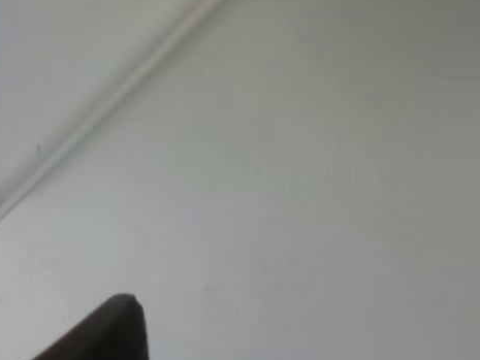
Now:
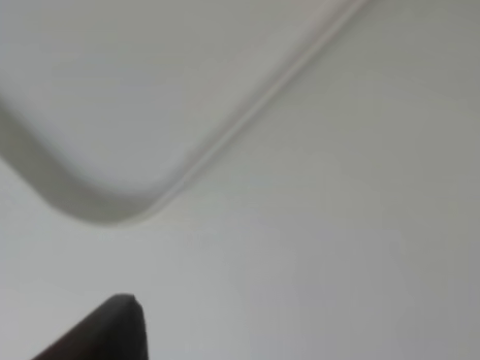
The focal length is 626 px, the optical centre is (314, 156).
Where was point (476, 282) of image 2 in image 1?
[393, 304]
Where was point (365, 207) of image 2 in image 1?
[260, 221]
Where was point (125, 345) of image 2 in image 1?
on the gripper
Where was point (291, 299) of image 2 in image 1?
[173, 330]
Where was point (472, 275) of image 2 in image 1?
[388, 298]
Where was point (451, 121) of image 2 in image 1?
[363, 116]
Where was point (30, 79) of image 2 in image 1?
out of view
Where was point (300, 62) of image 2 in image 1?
[170, 41]
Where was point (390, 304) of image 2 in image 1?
[293, 333]
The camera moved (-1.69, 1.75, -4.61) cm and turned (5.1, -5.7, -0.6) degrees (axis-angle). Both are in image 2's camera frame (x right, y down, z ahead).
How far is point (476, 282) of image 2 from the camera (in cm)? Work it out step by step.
In image 1: (393, 304)
Lens distortion: small
Without the rotation = (393, 304) rotated by (-5.1, 5.7, 0.6) degrees = (458, 369)
Disparity in y = 369 - 282 = 87 px
Pixels from centre = 369 - 156 = 213 px
Depth = (focal length * move down - pixels from centre * move ahead) / disparity = (626 * 1.75 - 213 * (-4.61)) / 87 = (1095.5 - (-981.93)) / 87 = 2077.43 / 87 = 23.9 cm
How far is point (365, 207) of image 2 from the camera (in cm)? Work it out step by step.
In image 1: (260, 221)
Lens distortion: small
Without the rotation = (260, 221) rotated by (-5.1, 5.7, 0.6) degrees = (321, 277)
Disparity in y = 277 - 207 = 70 px
Pixels from centre = 277 - 156 = 121 px
Depth = (focal length * move down - pixels from centre * move ahead) / disparity = (626 * 1.75 - 121 * (-4.61)) / 70 = (1095.5 - (-557.81)) / 70 = 1653.31 / 70 = 23.6 cm
